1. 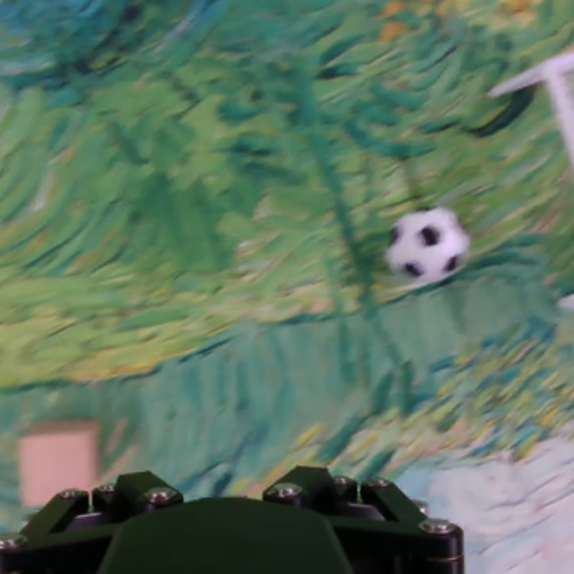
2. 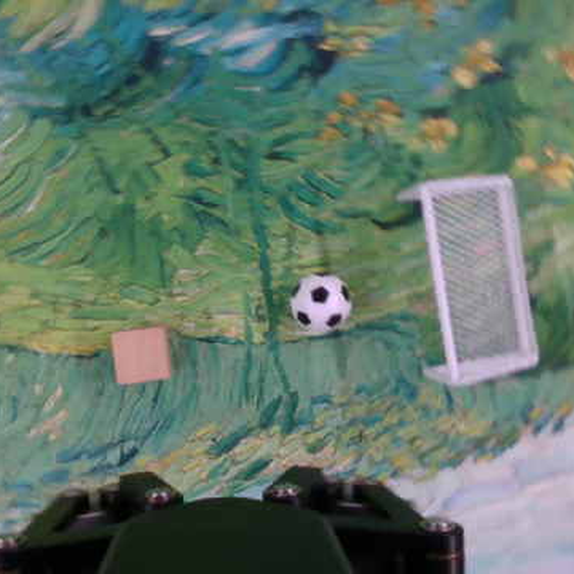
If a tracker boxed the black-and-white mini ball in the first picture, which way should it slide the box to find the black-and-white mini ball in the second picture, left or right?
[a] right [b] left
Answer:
[b] left
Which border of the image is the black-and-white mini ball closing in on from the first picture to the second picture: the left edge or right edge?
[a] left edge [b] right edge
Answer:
[a] left edge
